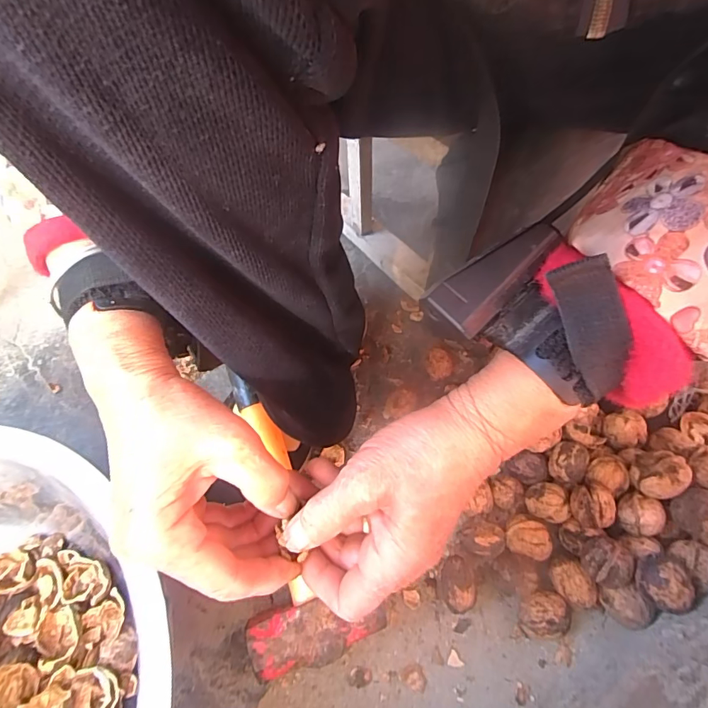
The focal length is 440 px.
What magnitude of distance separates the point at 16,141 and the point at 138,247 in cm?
4.6

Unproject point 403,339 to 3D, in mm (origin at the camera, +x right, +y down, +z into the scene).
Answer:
(52, -16, 459)

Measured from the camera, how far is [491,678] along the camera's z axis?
0.30 m

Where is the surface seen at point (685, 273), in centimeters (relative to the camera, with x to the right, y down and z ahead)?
(12.6, -3.1, 16.5)

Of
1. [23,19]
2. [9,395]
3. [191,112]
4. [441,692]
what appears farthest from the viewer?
[9,395]

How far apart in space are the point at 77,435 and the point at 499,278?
385 millimetres

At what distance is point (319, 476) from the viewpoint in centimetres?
24.3

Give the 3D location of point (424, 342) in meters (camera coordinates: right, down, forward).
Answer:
(0.074, -0.012, 0.458)

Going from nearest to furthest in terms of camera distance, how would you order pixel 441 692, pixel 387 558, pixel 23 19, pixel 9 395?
pixel 23 19, pixel 387 558, pixel 441 692, pixel 9 395

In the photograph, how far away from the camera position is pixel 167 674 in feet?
0.71

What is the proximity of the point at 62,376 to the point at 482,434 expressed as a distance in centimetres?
41.8

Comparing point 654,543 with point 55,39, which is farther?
point 654,543

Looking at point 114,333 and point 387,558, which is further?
point 114,333

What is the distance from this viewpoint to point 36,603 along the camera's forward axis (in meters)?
0.31

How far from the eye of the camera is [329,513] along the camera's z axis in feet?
0.64

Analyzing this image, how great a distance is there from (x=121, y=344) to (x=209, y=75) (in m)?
0.13

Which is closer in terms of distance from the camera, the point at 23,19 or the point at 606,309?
the point at 23,19

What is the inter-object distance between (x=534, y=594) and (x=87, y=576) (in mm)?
316

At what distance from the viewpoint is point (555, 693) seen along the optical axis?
291 mm

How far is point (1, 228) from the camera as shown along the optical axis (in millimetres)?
537

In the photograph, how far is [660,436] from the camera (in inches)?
13.54

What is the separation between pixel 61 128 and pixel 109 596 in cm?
30.1

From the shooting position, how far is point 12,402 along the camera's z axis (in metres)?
0.41
